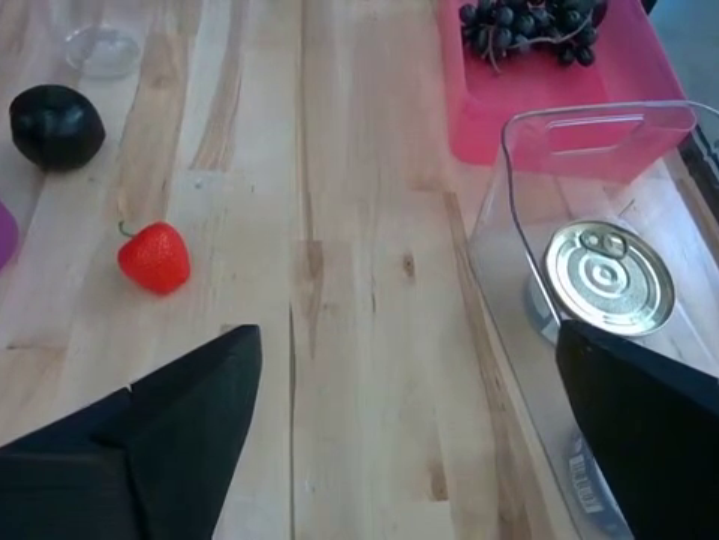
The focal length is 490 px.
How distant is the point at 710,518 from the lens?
6.5 cm

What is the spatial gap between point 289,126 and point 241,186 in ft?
0.245

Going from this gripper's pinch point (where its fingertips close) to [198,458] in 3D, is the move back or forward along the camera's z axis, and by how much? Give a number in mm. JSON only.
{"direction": "back", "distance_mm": 31}

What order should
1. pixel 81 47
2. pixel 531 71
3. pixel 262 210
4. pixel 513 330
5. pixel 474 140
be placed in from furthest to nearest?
pixel 531 71
pixel 81 47
pixel 474 140
pixel 262 210
pixel 513 330

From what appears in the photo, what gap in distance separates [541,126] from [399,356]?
0.169 m

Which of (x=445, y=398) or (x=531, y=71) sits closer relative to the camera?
(x=445, y=398)

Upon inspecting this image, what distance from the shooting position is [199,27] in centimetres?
46.4

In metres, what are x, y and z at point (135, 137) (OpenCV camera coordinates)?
(-0.175, -0.104, 0.385)

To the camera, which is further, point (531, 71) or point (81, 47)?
point (531, 71)

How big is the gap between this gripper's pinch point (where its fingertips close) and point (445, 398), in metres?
0.206

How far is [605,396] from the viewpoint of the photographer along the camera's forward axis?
0.088 metres

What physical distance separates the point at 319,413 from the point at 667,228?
0.320 meters

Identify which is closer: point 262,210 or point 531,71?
point 262,210

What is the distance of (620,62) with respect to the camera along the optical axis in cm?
46.4

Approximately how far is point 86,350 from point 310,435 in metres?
0.143

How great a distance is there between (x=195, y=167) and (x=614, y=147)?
307mm

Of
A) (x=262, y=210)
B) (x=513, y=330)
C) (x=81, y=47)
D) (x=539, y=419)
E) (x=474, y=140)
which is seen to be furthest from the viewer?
(x=81, y=47)

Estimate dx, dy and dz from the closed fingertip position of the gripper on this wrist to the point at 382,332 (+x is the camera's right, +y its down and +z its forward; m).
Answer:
(0.001, 0.023, 0.211)

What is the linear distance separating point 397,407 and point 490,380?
6.4 centimetres

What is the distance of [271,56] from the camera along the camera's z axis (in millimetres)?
453

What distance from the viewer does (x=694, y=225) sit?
39.7cm

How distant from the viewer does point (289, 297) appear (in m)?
0.326

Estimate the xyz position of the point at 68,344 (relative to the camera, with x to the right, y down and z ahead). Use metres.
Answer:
(-0.174, 0.044, 0.295)

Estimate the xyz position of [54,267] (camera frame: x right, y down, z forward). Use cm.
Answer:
(-19.7, -0.1, 32.0)

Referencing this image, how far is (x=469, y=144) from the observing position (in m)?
0.390

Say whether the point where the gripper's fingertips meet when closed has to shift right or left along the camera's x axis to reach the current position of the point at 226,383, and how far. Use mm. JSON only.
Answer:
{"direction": "left", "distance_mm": 37}

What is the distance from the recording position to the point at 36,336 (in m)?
0.295
